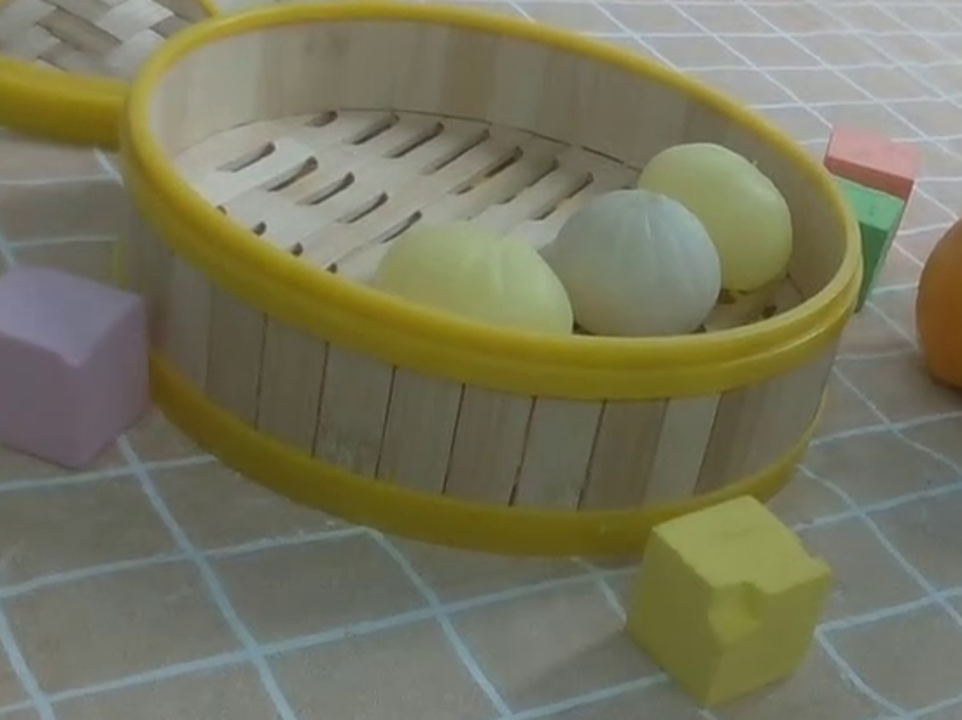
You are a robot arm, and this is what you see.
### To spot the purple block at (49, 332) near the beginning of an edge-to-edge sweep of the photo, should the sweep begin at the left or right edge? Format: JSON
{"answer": "left"}

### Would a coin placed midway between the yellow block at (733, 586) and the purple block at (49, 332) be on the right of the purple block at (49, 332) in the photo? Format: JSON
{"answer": "yes"}

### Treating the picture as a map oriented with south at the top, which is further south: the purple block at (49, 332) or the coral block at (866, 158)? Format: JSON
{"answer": "the coral block"}

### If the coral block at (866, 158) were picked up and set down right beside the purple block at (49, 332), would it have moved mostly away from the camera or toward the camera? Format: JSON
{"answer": "toward the camera"}

